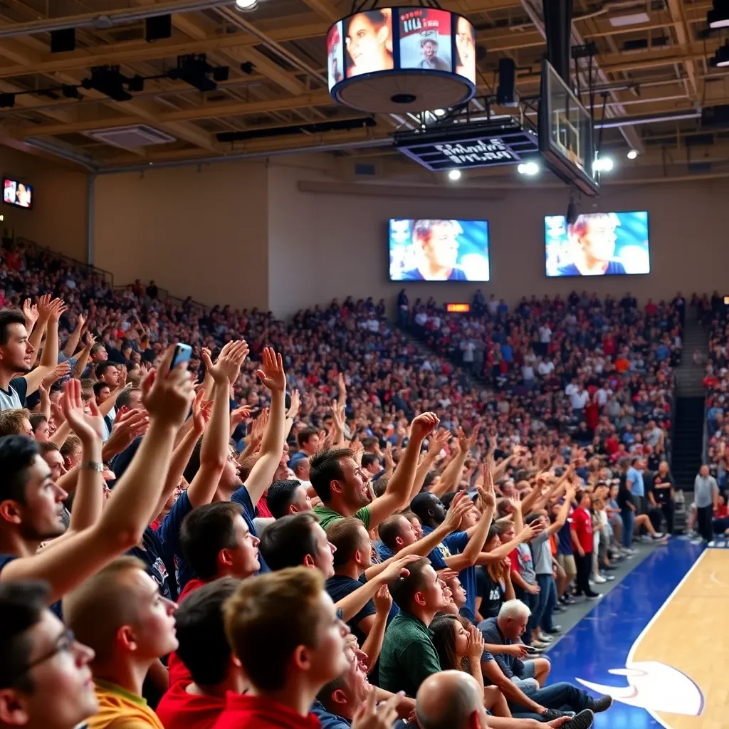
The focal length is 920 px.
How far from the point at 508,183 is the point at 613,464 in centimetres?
904

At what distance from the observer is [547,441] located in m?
18.5

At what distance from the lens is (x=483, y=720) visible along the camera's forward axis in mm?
2545

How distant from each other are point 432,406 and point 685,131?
29.5 ft

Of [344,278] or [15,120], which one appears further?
[344,278]

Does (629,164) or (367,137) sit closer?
(367,137)

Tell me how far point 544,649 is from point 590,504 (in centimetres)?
389

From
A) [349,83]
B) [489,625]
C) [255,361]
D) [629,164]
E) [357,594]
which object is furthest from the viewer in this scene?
[629,164]

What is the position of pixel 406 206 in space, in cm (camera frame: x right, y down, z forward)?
(111, -414, 2394)

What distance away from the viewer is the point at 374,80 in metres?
7.64

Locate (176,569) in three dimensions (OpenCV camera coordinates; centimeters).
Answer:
(-70, 77, 344)

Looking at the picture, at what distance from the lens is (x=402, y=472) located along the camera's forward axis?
4.32 m

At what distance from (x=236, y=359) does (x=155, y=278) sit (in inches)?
743

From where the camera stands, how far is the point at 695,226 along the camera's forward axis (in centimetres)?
2325

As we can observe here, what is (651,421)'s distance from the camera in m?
19.2

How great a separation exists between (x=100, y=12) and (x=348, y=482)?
9926 mm

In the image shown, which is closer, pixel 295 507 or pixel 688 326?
pixel 295 507

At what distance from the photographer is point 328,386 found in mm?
17984

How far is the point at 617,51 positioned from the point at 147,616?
1547cm

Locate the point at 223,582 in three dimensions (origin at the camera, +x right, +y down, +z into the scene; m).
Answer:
(-0.37, 0.58, 2.42)

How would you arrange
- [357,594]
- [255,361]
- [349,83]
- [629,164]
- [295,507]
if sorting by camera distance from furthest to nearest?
1. [629,164]
2. [255,361]
3. [349,83]
4. [295,507]
5. [357,594]

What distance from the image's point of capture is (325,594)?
2059 millimetres

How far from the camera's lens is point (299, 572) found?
2039 millimetres
